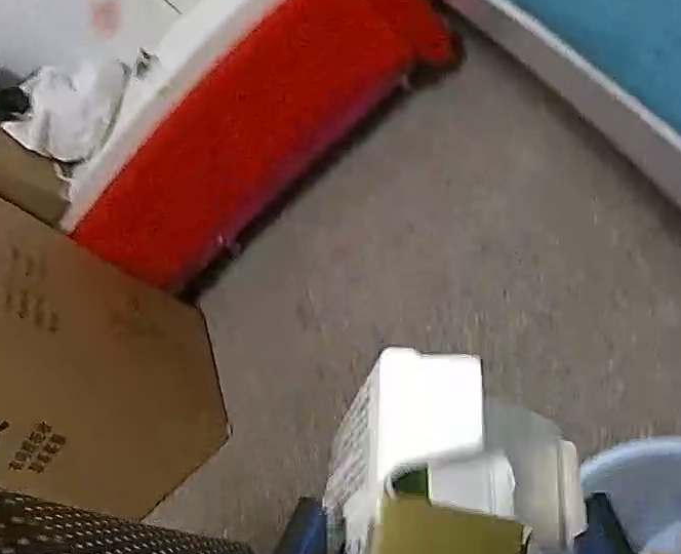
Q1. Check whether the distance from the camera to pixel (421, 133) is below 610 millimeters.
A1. No.

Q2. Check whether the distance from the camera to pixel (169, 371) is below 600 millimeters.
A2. No.

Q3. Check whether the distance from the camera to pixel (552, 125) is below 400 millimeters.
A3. No.

